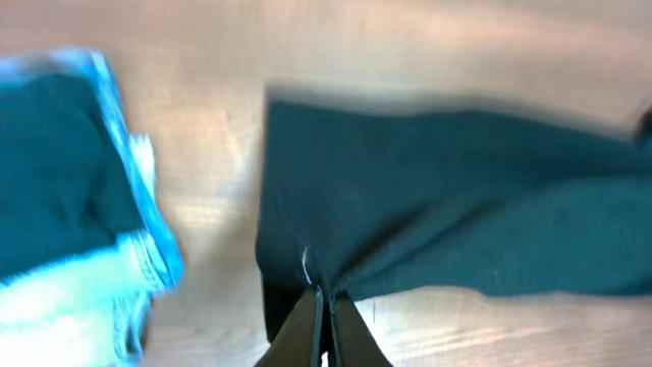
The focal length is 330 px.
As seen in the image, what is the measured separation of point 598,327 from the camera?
50.2 cm

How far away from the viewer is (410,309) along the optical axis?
1.505 feet

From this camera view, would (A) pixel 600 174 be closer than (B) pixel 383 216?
No

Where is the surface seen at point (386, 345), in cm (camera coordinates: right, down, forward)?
(8.0, 21.7, 44.5)

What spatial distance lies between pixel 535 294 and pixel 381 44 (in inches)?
17.75

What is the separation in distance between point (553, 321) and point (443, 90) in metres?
0.39

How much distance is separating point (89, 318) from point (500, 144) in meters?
0.59

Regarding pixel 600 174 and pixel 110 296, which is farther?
pixel 600 174

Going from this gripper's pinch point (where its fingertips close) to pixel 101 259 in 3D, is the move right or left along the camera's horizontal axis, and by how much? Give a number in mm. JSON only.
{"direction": "left", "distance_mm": 232}

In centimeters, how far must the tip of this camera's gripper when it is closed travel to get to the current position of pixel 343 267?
36.0

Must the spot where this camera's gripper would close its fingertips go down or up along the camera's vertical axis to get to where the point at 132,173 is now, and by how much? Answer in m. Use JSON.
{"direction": "up", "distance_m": 0.046}

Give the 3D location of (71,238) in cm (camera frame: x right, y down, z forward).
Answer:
(-24.3, 5.1, 31.2)

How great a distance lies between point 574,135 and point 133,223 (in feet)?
2.12

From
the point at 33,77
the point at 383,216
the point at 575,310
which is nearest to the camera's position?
the point at 33,77

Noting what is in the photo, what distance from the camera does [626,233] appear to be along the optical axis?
501mm

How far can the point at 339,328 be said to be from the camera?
0.07 metres

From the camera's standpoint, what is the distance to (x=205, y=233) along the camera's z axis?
0.43 metres

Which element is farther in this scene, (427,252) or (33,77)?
(427,252)

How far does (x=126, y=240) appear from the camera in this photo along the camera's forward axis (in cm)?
35.1

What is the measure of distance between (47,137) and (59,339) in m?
0.22

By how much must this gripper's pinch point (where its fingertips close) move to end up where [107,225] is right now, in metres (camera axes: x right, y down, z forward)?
(-0.214, 0.007, 0.226)

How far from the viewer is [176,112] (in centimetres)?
45.3

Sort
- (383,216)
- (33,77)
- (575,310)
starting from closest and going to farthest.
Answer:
(33,77)
(383,216)
(575,310)

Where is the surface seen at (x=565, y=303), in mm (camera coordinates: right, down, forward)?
(365, 182, 501)

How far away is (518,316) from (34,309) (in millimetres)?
597

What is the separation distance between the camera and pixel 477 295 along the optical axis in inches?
18.86

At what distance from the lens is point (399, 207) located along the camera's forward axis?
46.9 cm
